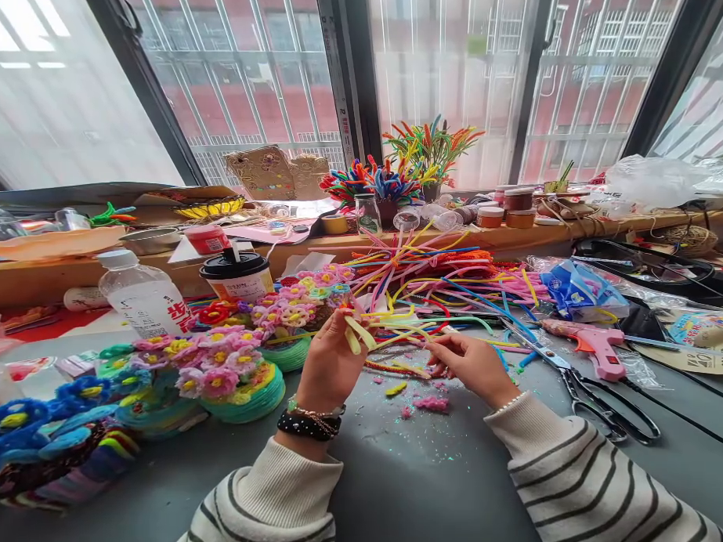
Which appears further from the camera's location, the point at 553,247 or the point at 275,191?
the point at 275,191

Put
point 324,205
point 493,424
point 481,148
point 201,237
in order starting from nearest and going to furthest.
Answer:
1. point 493,424
2. point 201,237
3. point 324,205
4. point 481,148

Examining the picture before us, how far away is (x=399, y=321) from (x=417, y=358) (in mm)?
83

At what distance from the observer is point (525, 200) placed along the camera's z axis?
1.677 feet

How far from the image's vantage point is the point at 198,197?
94.8cm

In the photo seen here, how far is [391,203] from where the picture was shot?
630 mm

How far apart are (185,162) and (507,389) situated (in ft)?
4.498

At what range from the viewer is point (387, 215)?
0.632m

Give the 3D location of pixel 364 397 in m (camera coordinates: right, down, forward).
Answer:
(0.007, 0.206, 0.318)

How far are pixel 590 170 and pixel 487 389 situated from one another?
1.648 metres

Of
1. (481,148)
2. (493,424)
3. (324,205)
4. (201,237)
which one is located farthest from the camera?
(481,148)

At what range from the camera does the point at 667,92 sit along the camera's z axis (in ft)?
2.574

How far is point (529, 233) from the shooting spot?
545mm

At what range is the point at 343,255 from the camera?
1.789ft

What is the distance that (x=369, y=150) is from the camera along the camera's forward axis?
3.200ft

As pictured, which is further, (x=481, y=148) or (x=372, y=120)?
(x=481, y=148)

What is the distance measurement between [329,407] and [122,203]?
1.155 metres

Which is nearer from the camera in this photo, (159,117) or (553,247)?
(553,247)

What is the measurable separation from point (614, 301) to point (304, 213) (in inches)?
33.73

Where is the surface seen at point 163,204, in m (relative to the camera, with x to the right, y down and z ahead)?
(-0.675, -0.313, 0.981)

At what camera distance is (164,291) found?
1.218 ft

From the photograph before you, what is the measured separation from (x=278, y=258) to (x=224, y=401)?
1.215 ft

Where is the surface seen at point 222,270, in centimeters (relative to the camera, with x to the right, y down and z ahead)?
(-18.9, -0.2, 38.4)
